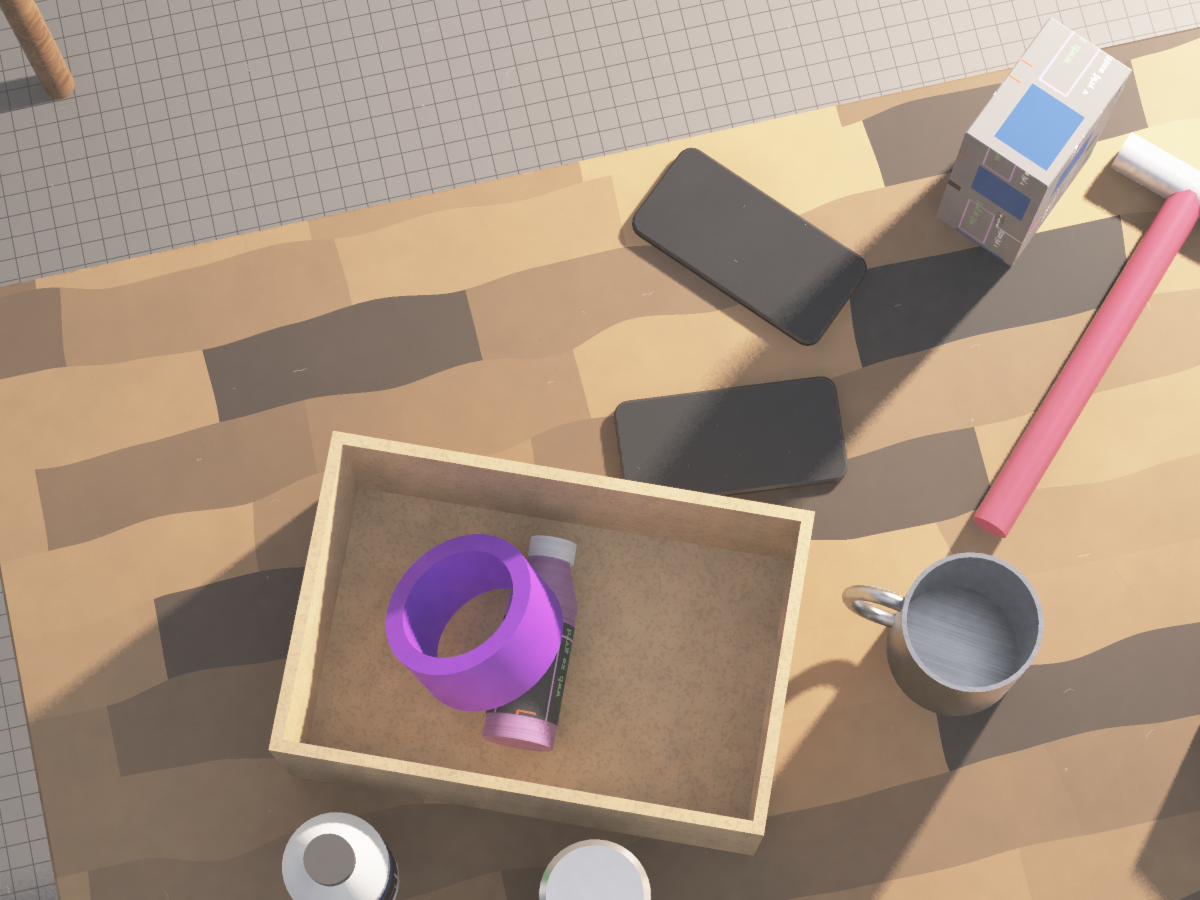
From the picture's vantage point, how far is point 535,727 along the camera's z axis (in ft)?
5.776

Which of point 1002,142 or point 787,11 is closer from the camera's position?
point 1002,142

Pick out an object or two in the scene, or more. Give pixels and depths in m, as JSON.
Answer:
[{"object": "bottle", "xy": [339, 861], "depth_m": 1.654}]

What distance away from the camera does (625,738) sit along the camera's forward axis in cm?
180.2

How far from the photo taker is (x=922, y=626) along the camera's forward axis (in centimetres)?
181.8

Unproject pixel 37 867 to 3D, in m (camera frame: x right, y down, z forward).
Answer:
(-0.477, 0.354, 2.385)

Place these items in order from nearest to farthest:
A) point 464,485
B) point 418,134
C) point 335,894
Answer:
point 335,894 < point 464,485 < point 418,134

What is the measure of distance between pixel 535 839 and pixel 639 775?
0.078 meters

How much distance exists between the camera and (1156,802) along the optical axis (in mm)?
1794

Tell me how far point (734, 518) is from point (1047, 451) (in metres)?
0.228

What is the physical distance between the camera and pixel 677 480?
183.7cm

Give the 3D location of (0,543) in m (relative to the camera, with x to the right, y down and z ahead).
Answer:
(-0.391, 0.061, 1.837)

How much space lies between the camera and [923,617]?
1.820 m

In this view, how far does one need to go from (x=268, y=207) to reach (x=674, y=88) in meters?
0.382

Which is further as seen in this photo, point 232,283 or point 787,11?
point 787,11

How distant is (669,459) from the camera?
184.1 cm

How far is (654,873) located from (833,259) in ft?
1.388

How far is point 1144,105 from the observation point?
190.8 centimetres
